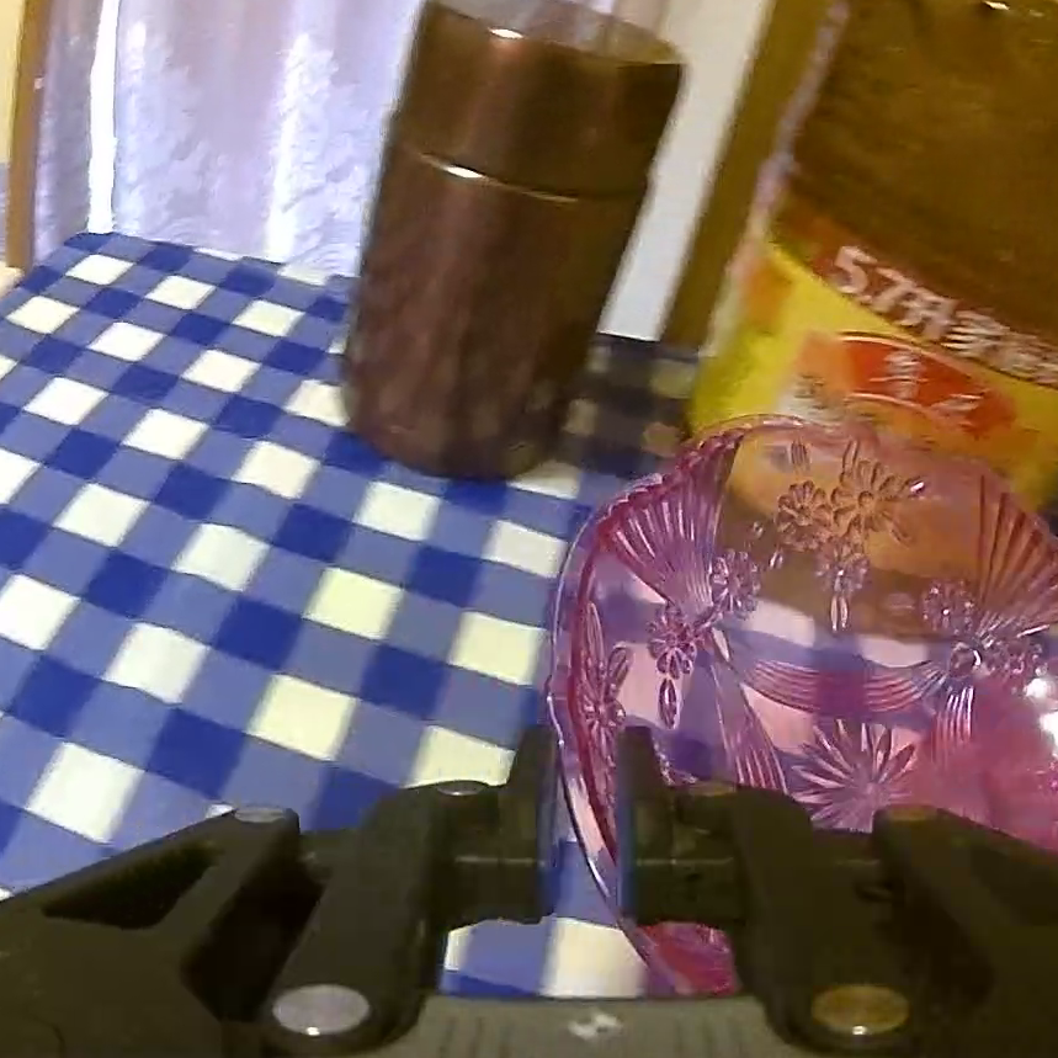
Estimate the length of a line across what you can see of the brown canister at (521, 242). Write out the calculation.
Actual span ≈ 10.3 cm
Opposite edges: (376, 203), (617, 269)
Span in the image = √((617 − 376)² + (269 − 203)²) = 250 px
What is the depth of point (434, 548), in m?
0.363
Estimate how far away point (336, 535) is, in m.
0.353
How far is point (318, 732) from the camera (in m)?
0.285
